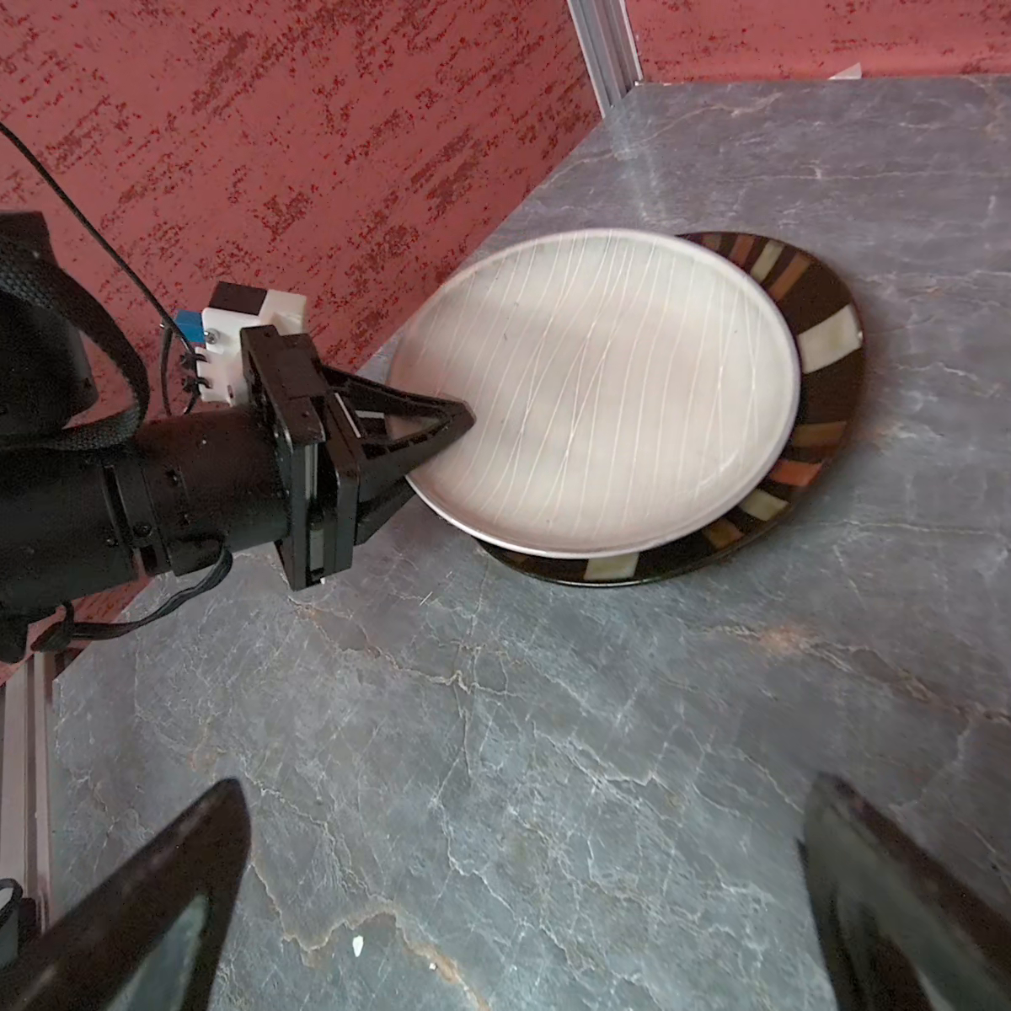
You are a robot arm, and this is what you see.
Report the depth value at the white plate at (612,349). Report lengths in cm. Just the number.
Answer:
31.4
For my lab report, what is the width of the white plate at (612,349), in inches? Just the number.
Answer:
6.2
